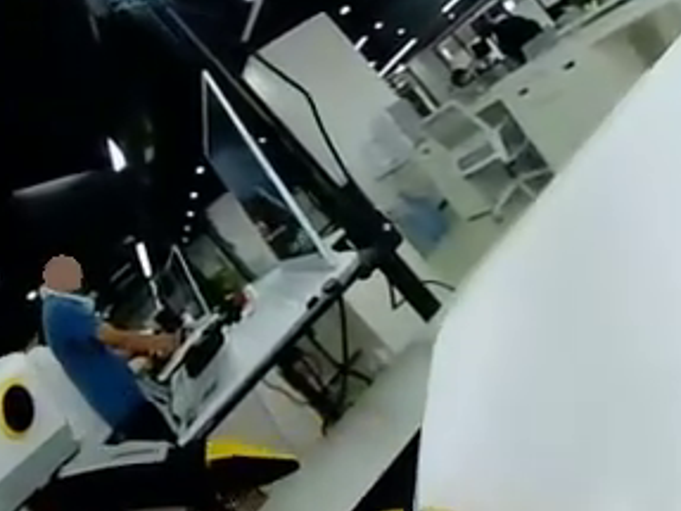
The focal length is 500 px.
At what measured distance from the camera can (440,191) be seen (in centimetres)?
371.9

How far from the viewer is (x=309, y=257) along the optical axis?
56.4 cm

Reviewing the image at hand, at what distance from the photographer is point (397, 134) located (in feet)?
12.649

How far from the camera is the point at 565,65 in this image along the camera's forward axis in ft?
7.614

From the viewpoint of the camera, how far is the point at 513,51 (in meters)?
4.396

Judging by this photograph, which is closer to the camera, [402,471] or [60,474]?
[60,474]

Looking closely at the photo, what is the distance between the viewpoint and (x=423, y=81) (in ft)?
17.645

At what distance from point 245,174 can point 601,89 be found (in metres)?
2.250

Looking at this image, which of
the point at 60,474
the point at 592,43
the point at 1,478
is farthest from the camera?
the point at 592,43

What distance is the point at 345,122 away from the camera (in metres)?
4.507

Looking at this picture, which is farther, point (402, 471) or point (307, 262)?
point (307, 262)

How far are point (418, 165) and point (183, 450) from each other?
3.650m

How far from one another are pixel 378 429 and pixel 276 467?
236mm

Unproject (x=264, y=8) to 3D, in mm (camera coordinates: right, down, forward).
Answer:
(-789, -2399, 4442)

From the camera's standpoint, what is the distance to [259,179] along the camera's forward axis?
542 mm

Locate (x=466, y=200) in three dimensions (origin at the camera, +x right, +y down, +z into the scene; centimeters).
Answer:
(91.5, -40.9, 359.4)

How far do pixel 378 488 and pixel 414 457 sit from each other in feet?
0.126

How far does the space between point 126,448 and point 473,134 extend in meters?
3.189

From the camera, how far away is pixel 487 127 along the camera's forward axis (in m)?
3.035

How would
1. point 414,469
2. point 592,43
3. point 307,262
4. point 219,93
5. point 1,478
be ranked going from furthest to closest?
point 592,43, point 307,262, point 219,93, point 414,469, point 1,478

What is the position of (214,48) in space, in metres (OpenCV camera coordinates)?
(-0.179, -0.287, 0.643)

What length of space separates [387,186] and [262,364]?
4029 mm
